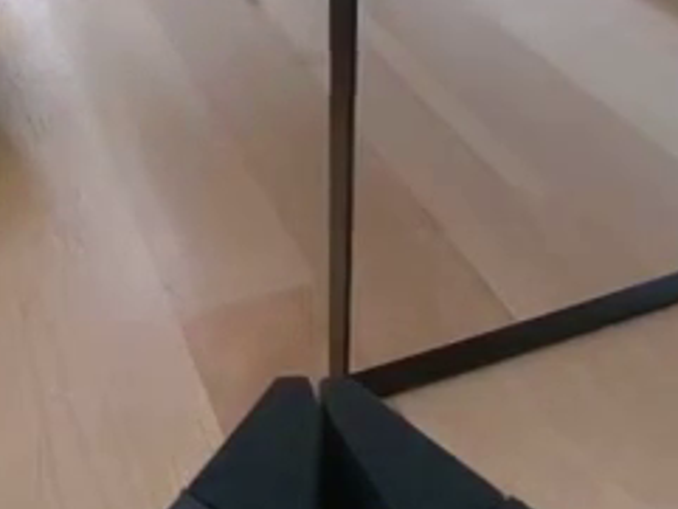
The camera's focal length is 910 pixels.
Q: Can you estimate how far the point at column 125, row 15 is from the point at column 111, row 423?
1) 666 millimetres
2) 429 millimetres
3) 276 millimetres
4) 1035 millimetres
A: 3
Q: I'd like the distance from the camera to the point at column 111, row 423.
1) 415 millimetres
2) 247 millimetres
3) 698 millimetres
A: 2
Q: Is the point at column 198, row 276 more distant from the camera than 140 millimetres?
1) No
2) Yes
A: 2
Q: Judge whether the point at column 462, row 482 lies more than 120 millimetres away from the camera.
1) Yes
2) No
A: 2
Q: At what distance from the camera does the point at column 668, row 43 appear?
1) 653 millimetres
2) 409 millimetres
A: 2
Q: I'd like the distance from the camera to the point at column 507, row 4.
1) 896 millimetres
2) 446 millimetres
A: 2
